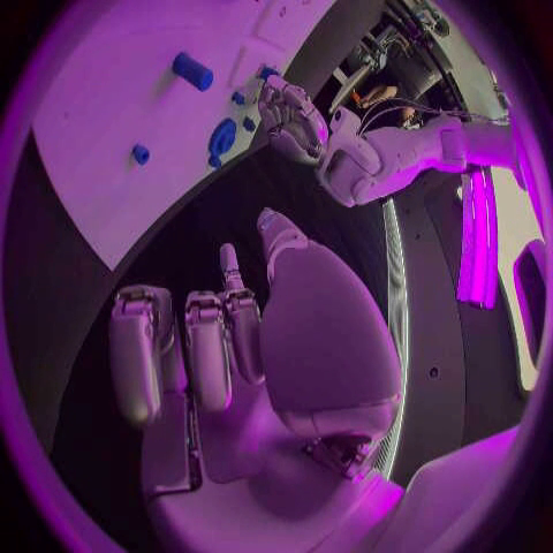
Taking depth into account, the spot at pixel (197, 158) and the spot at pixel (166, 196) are 7 centimetres apart.
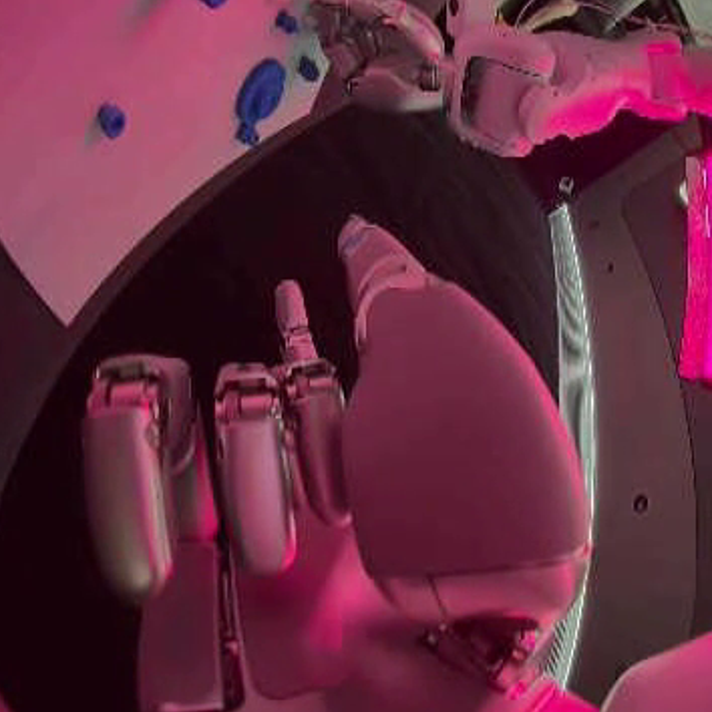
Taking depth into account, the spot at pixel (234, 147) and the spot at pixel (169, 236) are 11 centimetres apart.
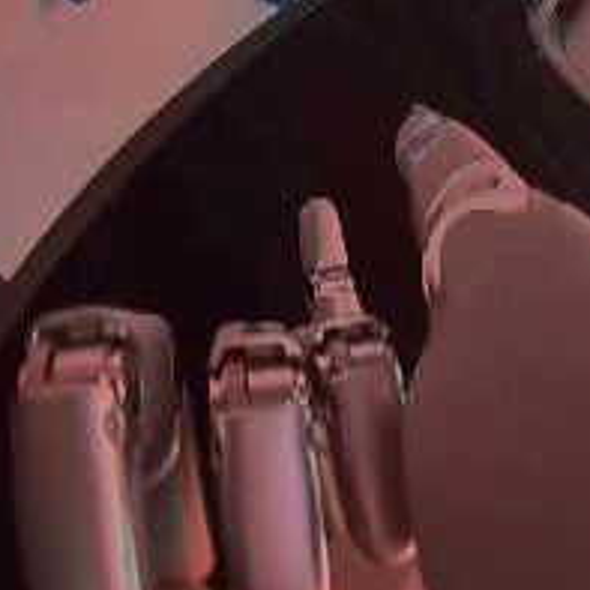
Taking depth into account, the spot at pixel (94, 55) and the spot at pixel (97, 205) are 13 centimetres apart.
